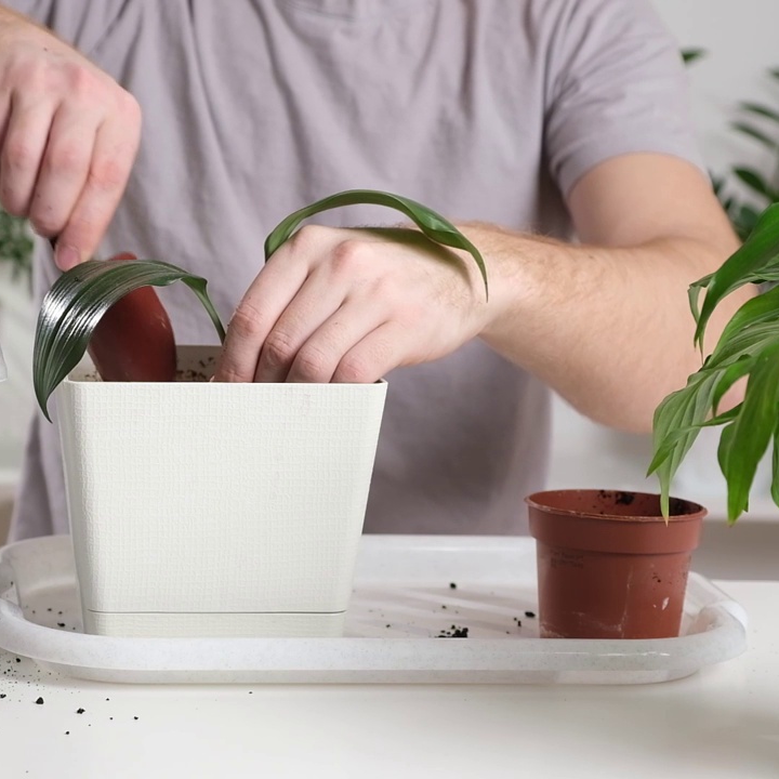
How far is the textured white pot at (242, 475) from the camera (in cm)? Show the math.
Edges: (54, 415), (383, 415)
Actual span: about 18.9 cm
Span in pixels = 383 - 54 = 329 px
Focal length: about 1170 px
Depth = focal length * actual span / span in pixels = 1170 * 18.9 / 329 = 67.2 cm
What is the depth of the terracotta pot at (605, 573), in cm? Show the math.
Edges: (527, 511), (706, 511)
Actual span: about 10.7 cm
Span in pixels = 706 - 527 = 179 px
Depth = focal length * actual span / span in pixels = 1170 * 10.7 / 179 = 69.9 cm
